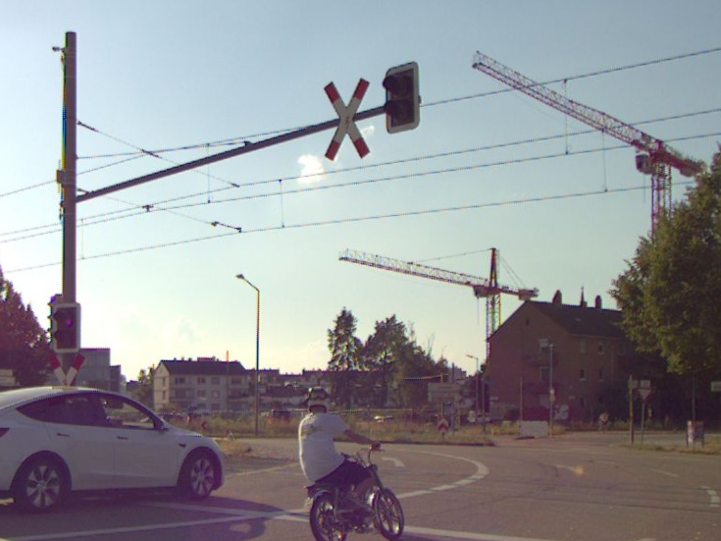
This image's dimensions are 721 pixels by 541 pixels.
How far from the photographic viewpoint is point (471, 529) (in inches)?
440

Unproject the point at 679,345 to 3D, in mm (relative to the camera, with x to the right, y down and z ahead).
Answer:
(13902, 3430, 47791)

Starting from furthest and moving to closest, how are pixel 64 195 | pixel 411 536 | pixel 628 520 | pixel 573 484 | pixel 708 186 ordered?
pixel 708 186 > pixel 64 195 > pixel 573 484 > pixel 628 520 > pixel 411 536

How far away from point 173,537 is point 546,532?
4236 millimetres

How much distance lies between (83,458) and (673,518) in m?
7.59

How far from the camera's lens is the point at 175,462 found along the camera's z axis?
13693 mm

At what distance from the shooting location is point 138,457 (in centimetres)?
1314

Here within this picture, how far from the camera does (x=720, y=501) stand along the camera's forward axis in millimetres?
15891

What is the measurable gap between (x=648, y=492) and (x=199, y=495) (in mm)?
7570

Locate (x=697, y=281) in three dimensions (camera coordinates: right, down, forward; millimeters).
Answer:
(12828, 582, 42170)

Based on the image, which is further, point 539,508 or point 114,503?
point 539,508

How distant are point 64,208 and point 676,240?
31.2 meters

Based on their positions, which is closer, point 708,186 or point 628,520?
point 628,520

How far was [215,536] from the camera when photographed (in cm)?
987

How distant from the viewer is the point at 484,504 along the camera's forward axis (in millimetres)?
13967

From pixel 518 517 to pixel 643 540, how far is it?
6.03 feet

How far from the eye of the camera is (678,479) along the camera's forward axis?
2012 cm

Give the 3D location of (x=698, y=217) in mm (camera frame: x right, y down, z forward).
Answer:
(13687, -1914, 45265)

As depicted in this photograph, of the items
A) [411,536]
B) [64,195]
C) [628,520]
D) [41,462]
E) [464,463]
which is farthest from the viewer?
[464,463]

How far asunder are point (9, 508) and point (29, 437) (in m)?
0.93

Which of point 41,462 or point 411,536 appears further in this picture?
point 41,462

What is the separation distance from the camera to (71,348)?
18613mm

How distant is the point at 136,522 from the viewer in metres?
10.6
